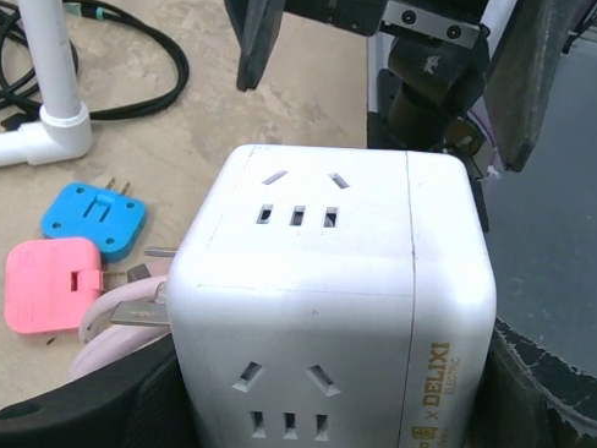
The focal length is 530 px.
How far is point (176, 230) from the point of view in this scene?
0.455 m

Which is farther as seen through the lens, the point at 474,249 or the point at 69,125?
the point at 69,125

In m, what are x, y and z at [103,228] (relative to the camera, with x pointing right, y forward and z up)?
(-0.146, 0.426, -0.003)

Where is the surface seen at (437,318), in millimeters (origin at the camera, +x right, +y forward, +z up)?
(23, 85, -16)

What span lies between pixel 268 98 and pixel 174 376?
49.3cm

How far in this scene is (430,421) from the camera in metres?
0.099

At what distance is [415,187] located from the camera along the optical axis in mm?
108

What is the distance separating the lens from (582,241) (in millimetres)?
520

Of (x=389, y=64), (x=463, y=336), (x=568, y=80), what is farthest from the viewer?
(x=568, y=80)

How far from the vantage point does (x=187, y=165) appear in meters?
0.495

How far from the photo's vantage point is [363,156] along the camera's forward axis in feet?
0.394

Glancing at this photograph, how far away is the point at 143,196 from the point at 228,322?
0.397 metres

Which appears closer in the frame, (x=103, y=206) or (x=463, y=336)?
(x=463, y=336)

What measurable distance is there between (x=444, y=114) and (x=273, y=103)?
18.8 centimetres

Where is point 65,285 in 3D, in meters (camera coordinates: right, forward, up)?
(-0.159, 0.391, -0.043)

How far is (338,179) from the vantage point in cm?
11.3

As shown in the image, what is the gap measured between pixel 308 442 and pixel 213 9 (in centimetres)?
61.3

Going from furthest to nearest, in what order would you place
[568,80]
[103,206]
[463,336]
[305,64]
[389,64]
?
[568,80] → [305,64] → [389,64] → [103,206] → [463,336]

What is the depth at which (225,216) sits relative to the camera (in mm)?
103

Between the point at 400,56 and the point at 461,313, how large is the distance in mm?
407

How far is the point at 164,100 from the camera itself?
525 millimetres

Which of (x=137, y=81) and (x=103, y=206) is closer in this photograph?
(x=103, y=206)

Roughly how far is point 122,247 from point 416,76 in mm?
278
